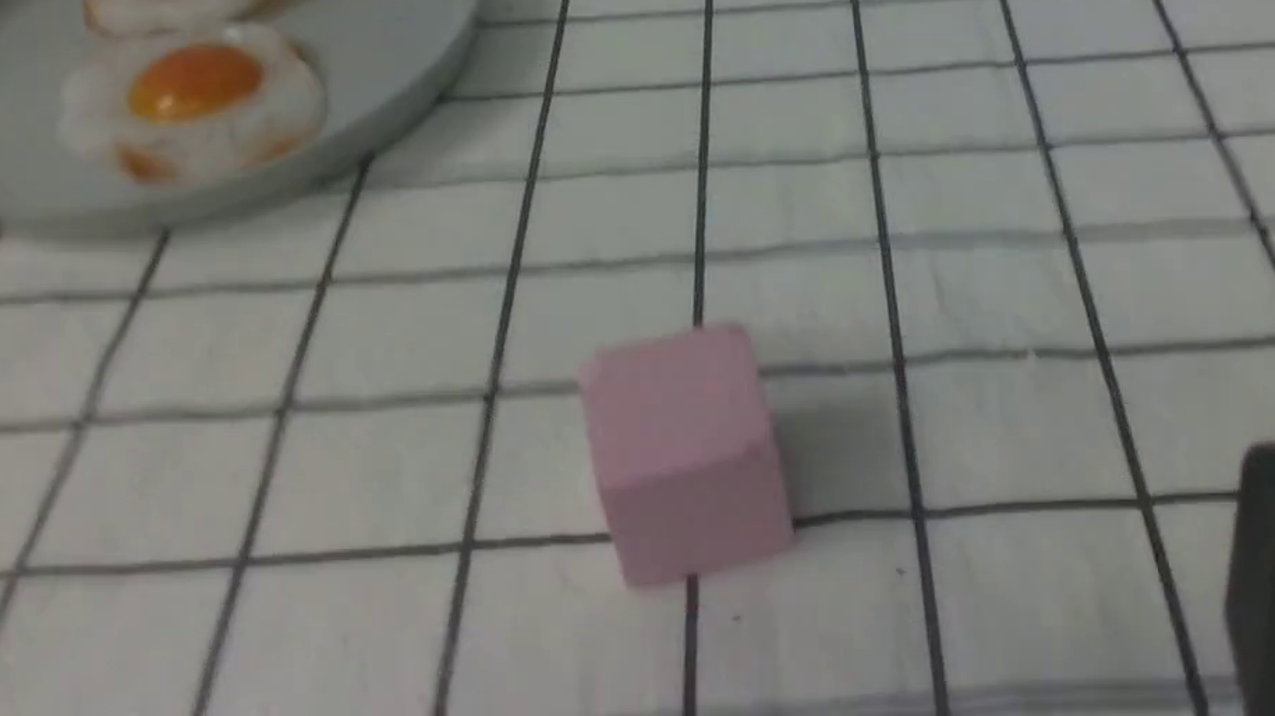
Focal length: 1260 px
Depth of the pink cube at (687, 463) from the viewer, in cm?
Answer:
~23.6 cm
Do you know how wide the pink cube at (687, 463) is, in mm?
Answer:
~33 mm
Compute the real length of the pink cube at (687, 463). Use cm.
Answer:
~4.8 cm
